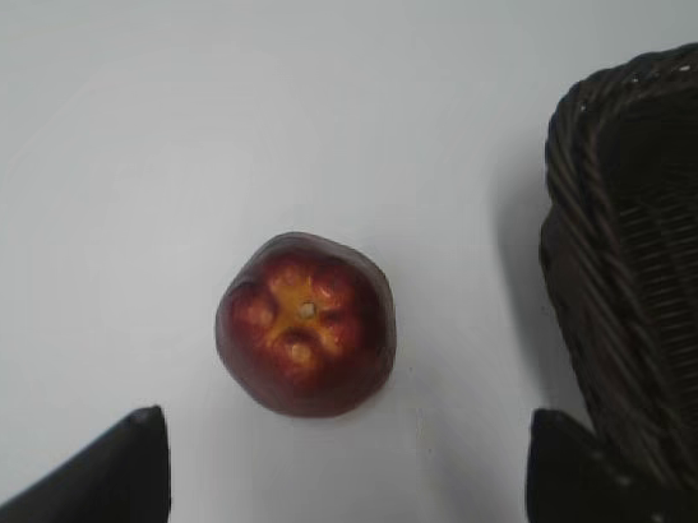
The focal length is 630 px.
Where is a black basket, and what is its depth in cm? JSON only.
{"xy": [641, 255], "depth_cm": 32.0}
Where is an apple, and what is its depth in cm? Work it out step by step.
Pixel: (305, 325)
Edge pixels: (303, 248), (303, 416)
Apparent size = 416 - 248 = 168 px
True size ≈ 6.5 cm
Depth = focal length × true size / apparent size = 630 × 6.5 / 168 = 24.4 cm
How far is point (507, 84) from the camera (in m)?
0.34
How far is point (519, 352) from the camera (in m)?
0.31
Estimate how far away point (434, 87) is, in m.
0.33
